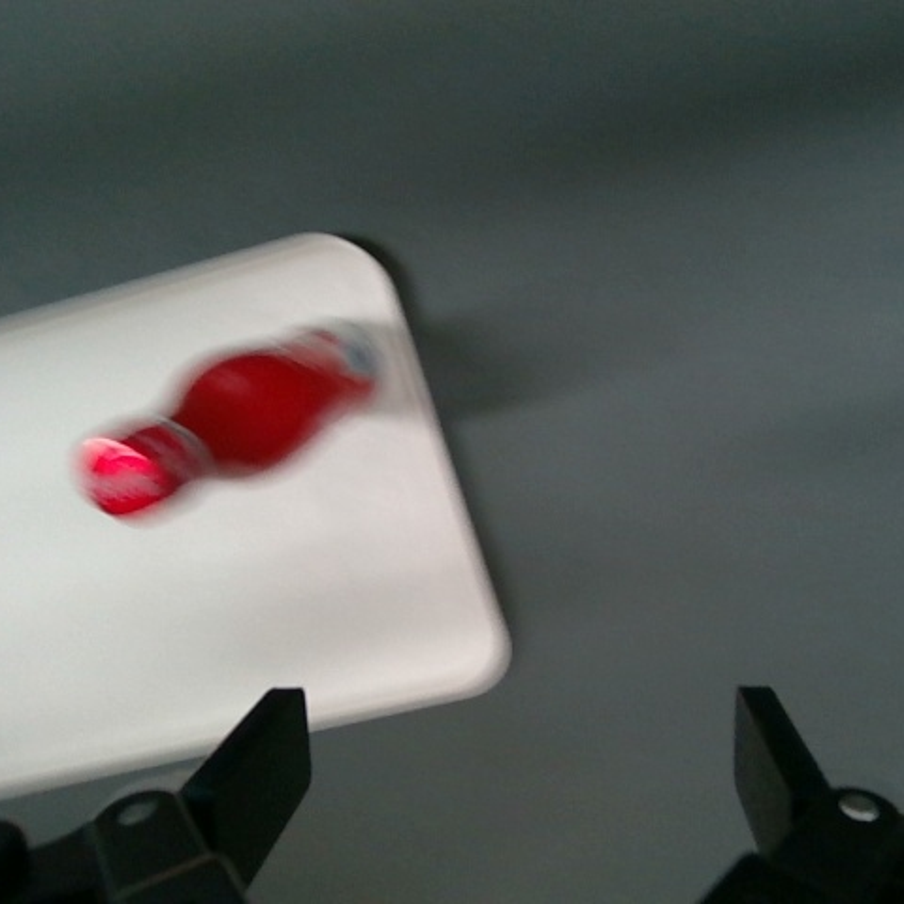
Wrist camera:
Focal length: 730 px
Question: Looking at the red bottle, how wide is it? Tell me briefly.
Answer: It measures about 45 mm.

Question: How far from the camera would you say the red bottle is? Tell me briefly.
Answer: Looks like 267 mm.

